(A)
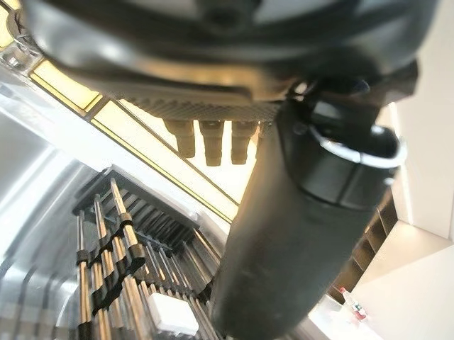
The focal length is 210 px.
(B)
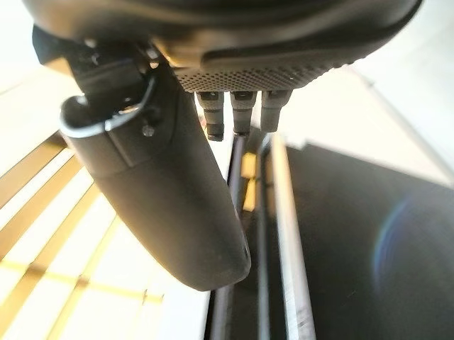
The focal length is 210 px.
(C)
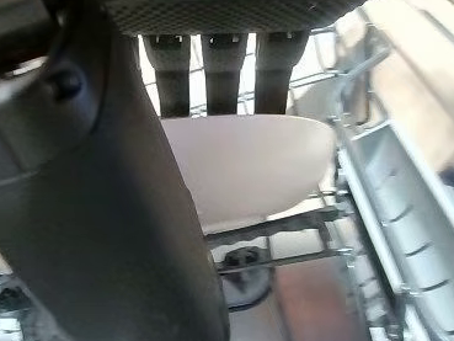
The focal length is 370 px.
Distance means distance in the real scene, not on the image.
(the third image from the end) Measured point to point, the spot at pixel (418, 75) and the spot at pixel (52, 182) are 40.3 centimetres apart.
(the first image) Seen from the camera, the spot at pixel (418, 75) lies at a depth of 5.7 centimetres.
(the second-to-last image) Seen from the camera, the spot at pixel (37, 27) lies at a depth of 4.5 centimetres.
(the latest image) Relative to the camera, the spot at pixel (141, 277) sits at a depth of 7.0 centimetres.
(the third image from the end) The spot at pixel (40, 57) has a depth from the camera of 28.5 centimetres.
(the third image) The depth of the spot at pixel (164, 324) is 8.0 centimetres.
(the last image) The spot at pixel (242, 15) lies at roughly 7.1 centimetres from the camera.
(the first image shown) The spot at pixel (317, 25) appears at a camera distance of 4.4 centimetres.
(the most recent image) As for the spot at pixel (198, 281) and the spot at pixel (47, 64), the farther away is the spot at pixel (198, 281).
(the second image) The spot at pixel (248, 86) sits 7.4 centimetres from the camera.
